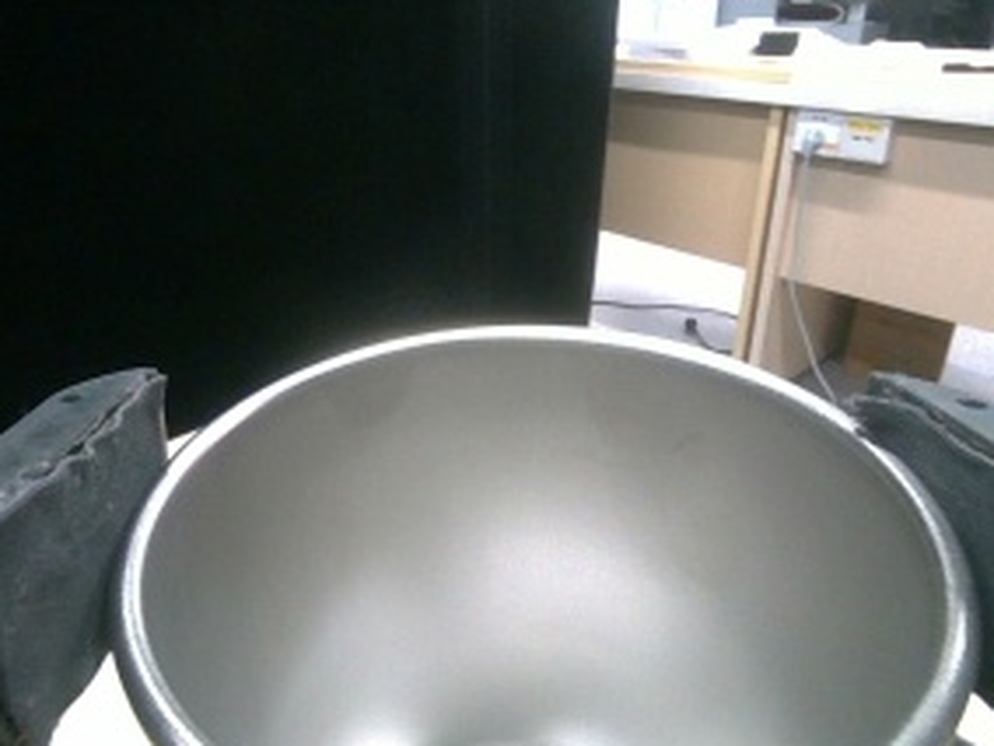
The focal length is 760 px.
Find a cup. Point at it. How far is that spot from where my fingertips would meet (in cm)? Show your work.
Where the fingertips would meet: pixel (492, 405), depth ≈ 11.2 cm
Cup: pixel (551, 541), depth ≈ 12.9 cm
Forward = object depth - fingertip depth = 12.9 - 11.2 = 1.7 cm
Right of the fingertips ≈ 1.1 cm
Down from the fingertips ≈ 2.4 cm
Total distance = √(forward² + right² + down²) = √(1.7² + 1.1² + 2.4²) = 3.1 cm
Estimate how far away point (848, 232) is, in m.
1.48
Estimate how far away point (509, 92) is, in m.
1.39
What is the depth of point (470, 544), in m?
0.13
